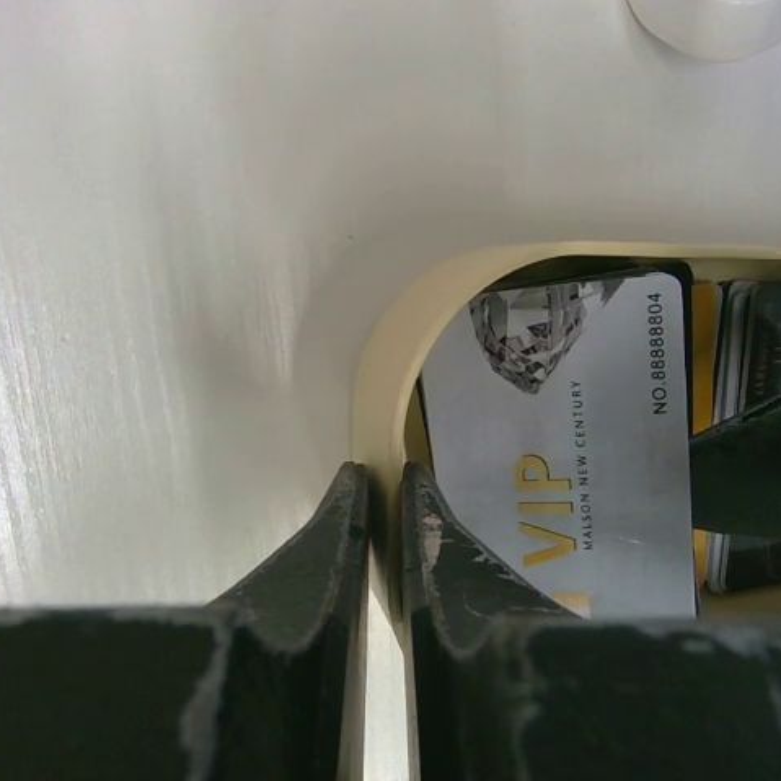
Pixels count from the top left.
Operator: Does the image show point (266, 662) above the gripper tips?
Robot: no
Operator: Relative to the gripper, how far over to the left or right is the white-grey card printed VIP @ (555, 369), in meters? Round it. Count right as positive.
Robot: +0.04
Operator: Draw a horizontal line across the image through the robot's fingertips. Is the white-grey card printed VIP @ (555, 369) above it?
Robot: yes
